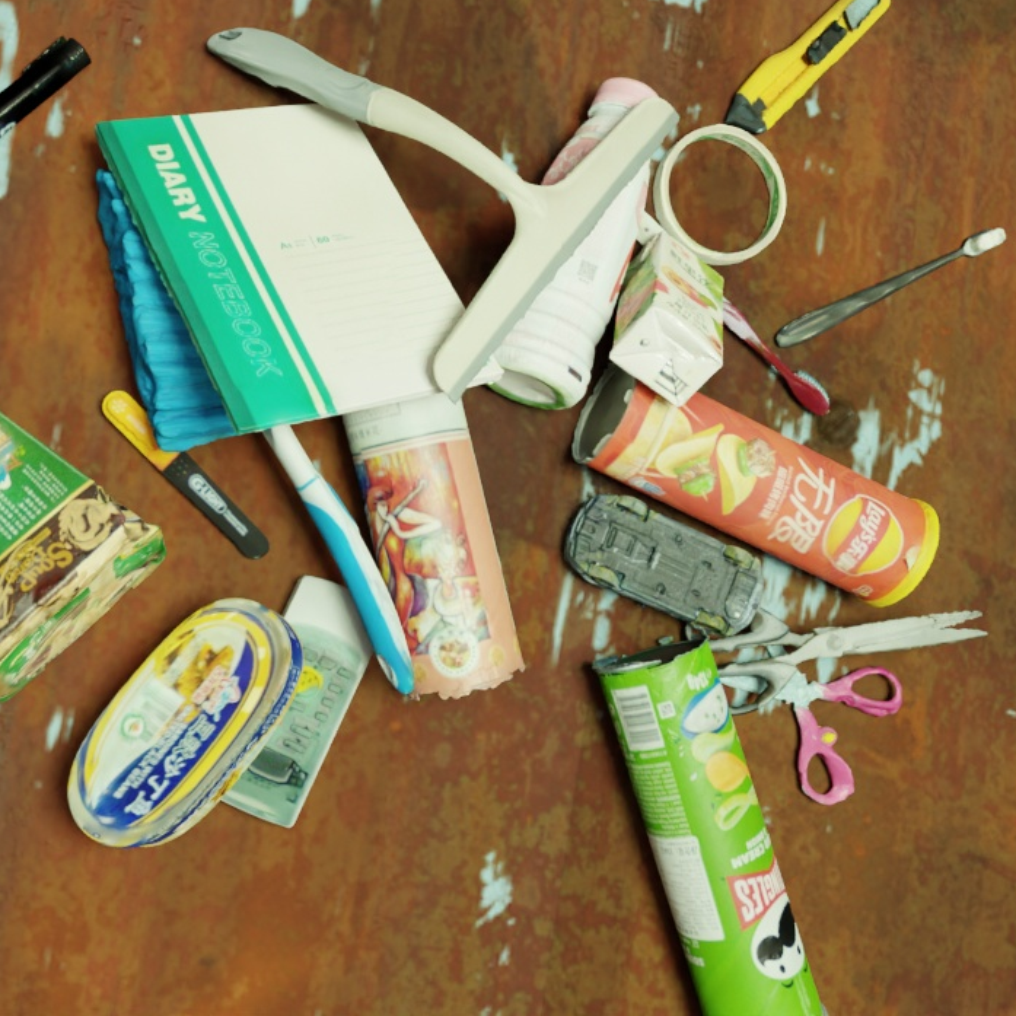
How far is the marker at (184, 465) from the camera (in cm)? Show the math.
Edges: (106, 394), (266, 554)
Actual size across the view ≈ 12.6 cm
Apparent size = √((266 − 106)² + (554 − 394)²) = 226 px
Focal length ≈ 1340 px
Distance from the camera = focal length × actual size ÷ apparent size = 1340 × 12.6 ÷ 226 = 74.7 cm
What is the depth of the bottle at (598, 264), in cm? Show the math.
Edges: (624, 76), (534, 407)
Actual size across the view ≈ 20.1 cm
Apparent size = √((624 − 534)² + (407 − 76)²) = 343 px
Distance from the camera = focal length × actual size ÷ apparent size = 1340 × 20.1 ÷ 343 = 78.5 cm
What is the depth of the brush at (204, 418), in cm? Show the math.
Edges: (107, 252), (415, 689)
Actual size across the view ≈ 28.8 cm
Apparent size = √((415 − 107)² + (689 − 252)²) = 535 px
Distance from the camera = focal length × actual size ÷ apparent size = 1340 × 28.8 ÷ 535 = 72.1 cm
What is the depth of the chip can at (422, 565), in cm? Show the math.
Edges: (397, 403), (468, 695)
Actual size across the view ≈ 16.8 cm
Apparent size = √((468 − 397)² + (695 − 403)²) = 301 px
Distance from the camera = focal length × actual size ÷ apparent size = 1340 × 16.8 ÷ 301 = 74.8 cm
